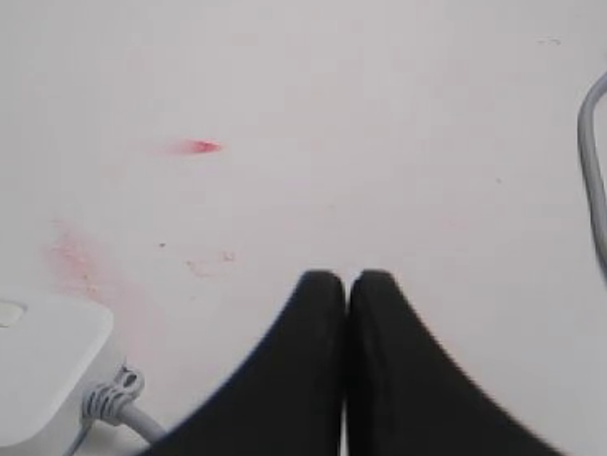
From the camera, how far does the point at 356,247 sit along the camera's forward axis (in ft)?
1.323

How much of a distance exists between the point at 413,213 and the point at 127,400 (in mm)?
175

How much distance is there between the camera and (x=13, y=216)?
44.0 cm

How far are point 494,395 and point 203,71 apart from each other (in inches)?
12.49

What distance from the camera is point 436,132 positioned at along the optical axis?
0.477m

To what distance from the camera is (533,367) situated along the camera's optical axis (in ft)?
1.116

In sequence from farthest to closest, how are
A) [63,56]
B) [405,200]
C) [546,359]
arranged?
[63,56]
[405,200]
[546,359]

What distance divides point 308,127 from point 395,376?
410mm

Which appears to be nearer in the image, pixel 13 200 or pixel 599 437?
pixel 599 437

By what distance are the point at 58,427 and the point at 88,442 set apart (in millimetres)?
28

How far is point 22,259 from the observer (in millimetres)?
412

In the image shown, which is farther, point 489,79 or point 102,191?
point 489,79

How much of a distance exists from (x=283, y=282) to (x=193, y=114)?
167mm

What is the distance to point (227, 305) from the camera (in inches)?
14.86

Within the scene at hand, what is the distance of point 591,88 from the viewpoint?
49.4 cm

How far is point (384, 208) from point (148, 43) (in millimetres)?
260

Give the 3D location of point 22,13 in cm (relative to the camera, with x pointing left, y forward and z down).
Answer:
(22.4, 64.6, -17.1)

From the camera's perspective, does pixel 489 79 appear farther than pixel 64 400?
Yes

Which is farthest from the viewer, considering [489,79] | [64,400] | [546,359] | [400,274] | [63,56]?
[63,56]

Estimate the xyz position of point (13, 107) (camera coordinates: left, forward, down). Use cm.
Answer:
(18.7, 53.1, -7.8)

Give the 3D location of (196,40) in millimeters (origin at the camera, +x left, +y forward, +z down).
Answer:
(79, 592, -138)

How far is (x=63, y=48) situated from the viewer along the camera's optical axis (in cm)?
59.2

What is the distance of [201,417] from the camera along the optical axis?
3.11 inches
